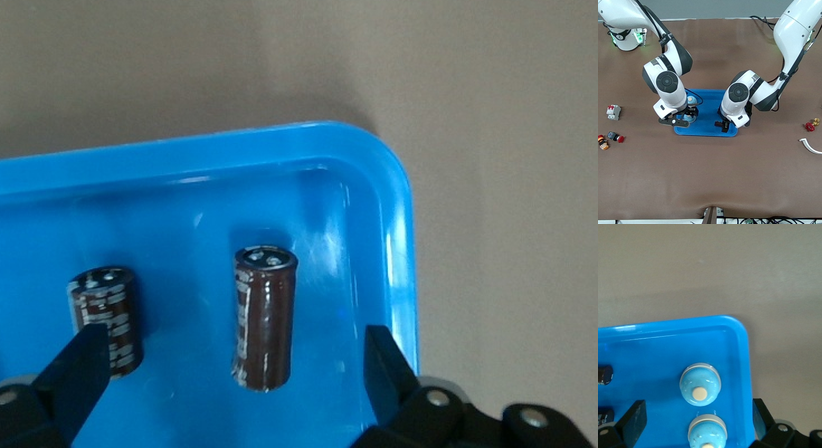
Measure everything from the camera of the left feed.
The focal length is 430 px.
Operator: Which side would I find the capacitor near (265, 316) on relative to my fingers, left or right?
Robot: Looks like right.
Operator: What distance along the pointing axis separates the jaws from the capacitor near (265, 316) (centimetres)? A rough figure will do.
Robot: The capacitor near (265, 316): 2 centimetres.
